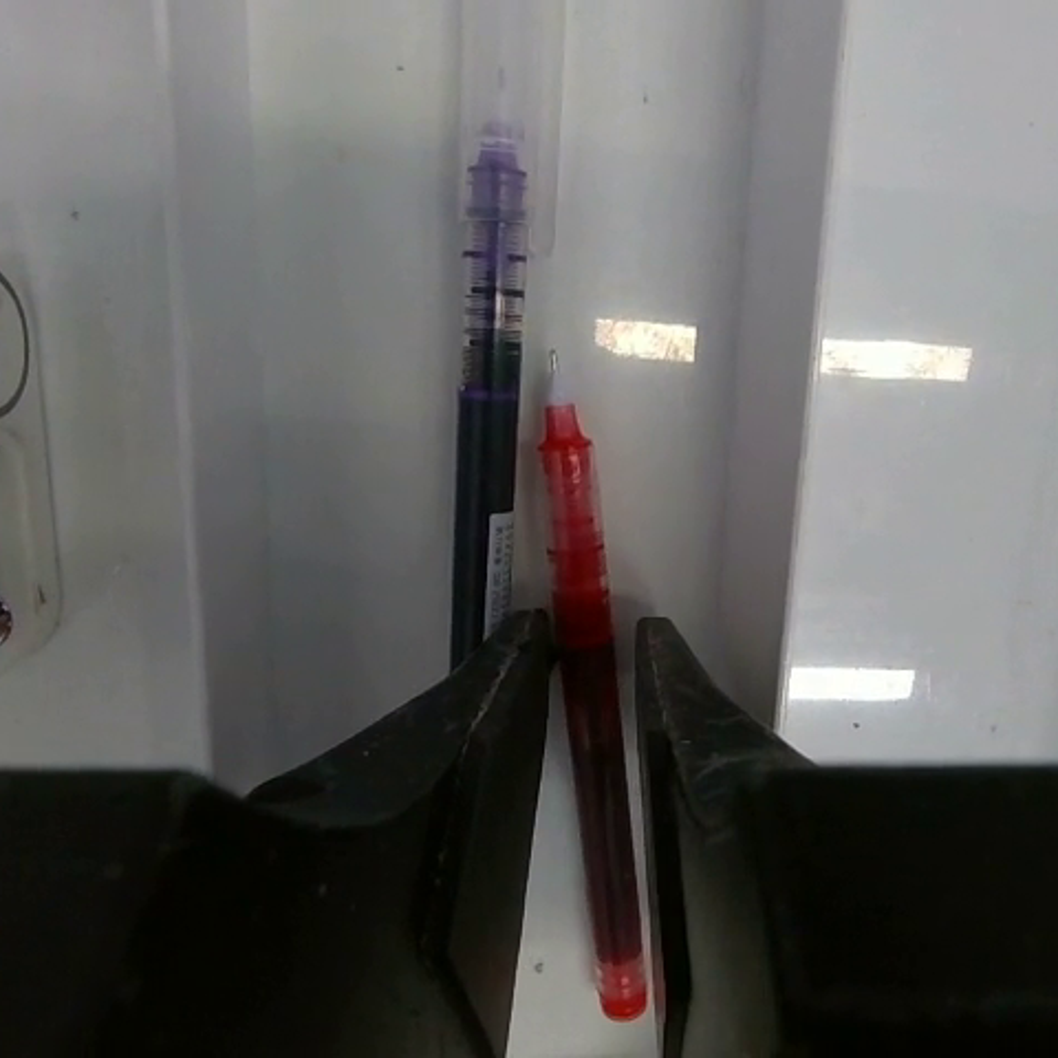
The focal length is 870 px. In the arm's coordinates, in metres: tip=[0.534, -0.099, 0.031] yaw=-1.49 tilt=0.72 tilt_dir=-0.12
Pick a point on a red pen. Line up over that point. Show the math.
Red pen: at (576, 545)
Where the gripper would land: (589, 634)
Gap right in the picture ≈ -0.003 m
Gap up in the picture ≈ 0.016 m
Picture right, in the arm's axes = (cos(yaw), sin(yaw)) = (cos(-1.49), sin(-1.49)) = (0.081, -0.997)
Picture up, in the arm's axes = (-sin(yaw), cos(yaw)) = (0.997, 0.081)
Move = gap right · picture right + gap up · picture up = -0.003 · (0.081, -0.997) + 0.016 · (0.997, 0.081) = (0.016, 0.004) m
Goal = tip + move = (0.534, -0.099) + (0.016, 0.004) = (0.550, -0.095) m
Length of the move = √(0.016² + 0.004²) = 0.016 m
Lined up before moving (within 0.02 m)? 0.016 < 0.02, so yes
